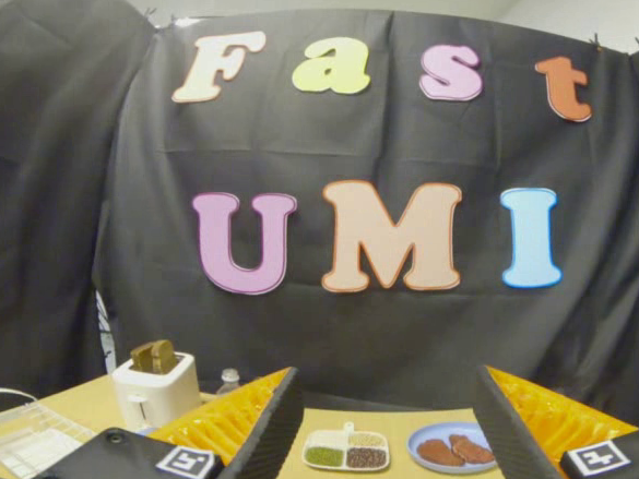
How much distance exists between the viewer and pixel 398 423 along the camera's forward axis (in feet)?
2.207

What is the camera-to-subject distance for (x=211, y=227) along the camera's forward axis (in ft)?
3.227

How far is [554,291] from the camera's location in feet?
2.563

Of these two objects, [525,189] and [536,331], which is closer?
[536,331]

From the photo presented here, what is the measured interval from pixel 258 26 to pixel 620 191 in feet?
4.503

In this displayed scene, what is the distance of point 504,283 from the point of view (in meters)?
0.821

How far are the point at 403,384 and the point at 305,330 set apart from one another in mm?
305

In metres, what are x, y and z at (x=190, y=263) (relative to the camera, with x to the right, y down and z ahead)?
(-0.373, 0.078, 0.981)

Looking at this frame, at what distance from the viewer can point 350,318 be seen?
890mm

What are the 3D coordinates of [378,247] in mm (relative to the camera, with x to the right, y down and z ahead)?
(148, 22, 894)

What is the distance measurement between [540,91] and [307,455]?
126.5 centimetres

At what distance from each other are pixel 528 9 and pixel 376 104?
1.818 m

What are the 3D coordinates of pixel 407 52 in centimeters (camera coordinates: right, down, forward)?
(25.0, -68.5, 97.0)

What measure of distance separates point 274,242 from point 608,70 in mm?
1307

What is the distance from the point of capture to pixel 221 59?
1.078 metres

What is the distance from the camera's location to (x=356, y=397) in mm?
870

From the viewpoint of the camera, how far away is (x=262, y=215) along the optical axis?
959 mm

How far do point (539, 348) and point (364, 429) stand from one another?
0.503m

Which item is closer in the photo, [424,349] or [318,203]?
[424,349]

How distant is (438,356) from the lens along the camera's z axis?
83.1 cm

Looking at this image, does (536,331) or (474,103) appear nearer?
(536,331)
